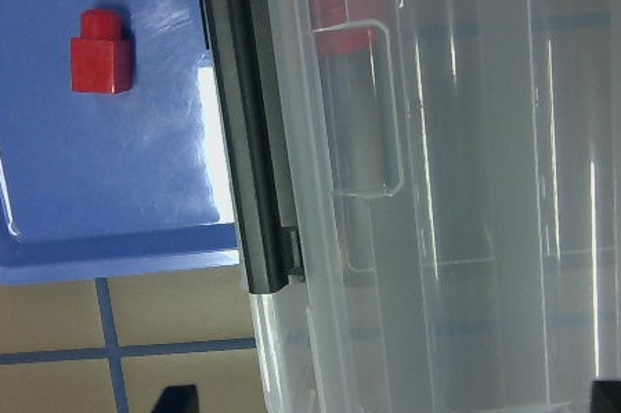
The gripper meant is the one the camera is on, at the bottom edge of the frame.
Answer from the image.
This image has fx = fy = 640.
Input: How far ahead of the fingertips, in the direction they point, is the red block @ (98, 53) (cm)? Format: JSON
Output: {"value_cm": 29.6}
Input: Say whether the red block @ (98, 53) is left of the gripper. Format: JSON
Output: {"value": true}
